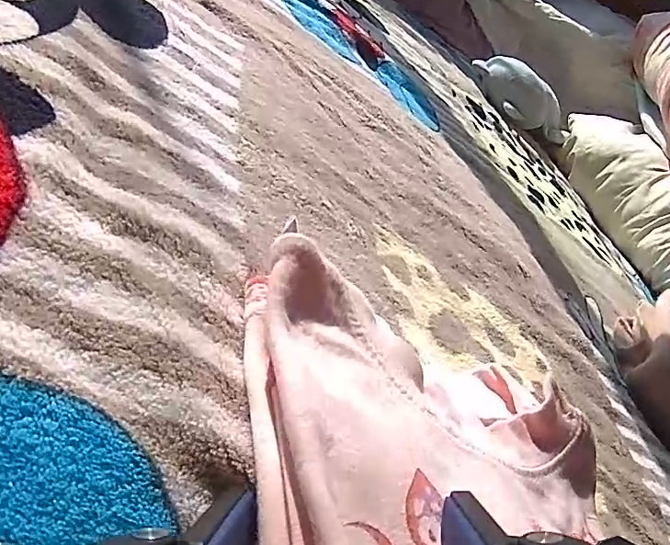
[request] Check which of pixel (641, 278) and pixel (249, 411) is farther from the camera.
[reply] pixel (641, 278)
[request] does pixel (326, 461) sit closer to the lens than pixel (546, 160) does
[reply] Yes.
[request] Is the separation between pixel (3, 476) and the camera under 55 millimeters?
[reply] No.
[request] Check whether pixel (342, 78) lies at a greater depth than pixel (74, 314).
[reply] Yes.
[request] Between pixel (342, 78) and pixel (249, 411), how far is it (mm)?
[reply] 344
